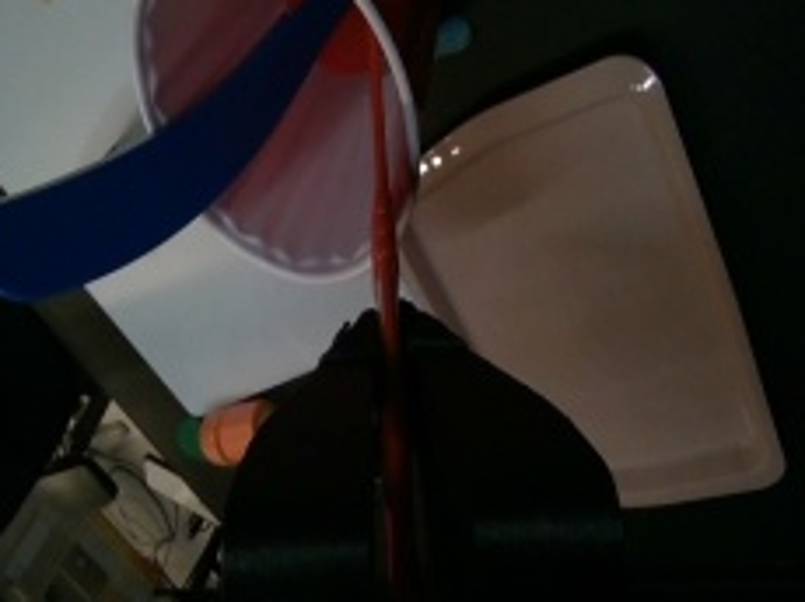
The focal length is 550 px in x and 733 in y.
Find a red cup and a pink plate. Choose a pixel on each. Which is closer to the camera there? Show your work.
Red cup: at (211, 15), depth ≈ 20.0 cm
Pink plate: at (607, 264), depth ≈ 28.2 cm
Compare the depths: 20.0 < 28.2
Closer: red cup
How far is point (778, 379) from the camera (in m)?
0.280
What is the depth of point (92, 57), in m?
0.339
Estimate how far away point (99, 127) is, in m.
0.368
